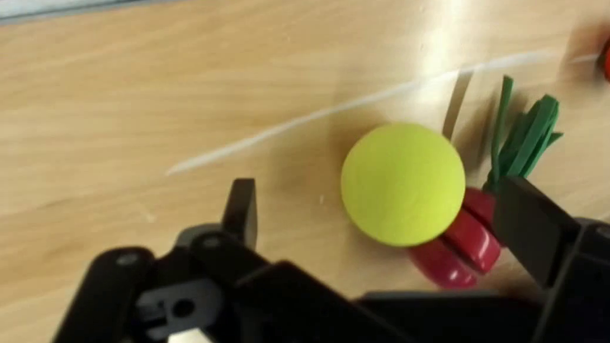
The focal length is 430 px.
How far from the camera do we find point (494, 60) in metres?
0.244

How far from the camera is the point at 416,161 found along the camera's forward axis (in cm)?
19.0

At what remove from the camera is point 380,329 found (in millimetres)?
74

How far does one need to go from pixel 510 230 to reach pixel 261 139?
12.2 centimetres

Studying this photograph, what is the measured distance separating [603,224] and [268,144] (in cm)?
14.7

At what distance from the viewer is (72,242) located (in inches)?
8.05

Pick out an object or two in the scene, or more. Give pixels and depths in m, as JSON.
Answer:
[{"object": "yellow ball", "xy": [403, 184], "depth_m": 0.189}, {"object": "red vegetable", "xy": [476, 233], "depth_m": 0.220}]

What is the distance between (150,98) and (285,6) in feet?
0.247

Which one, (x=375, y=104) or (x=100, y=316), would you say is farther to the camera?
(x=375, y=104)

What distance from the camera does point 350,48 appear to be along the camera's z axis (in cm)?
21.8

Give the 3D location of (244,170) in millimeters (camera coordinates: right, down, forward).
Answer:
(-31, -1, 219)

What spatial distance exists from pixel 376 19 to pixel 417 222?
10.3 cm

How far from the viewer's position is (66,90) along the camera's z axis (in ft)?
0.616

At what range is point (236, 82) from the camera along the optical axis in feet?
0.677

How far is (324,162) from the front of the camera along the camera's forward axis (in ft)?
0.758

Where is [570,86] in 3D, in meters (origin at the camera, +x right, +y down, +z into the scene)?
(0.164, -0.052, 0.266)

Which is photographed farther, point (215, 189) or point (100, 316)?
point (215, 189)
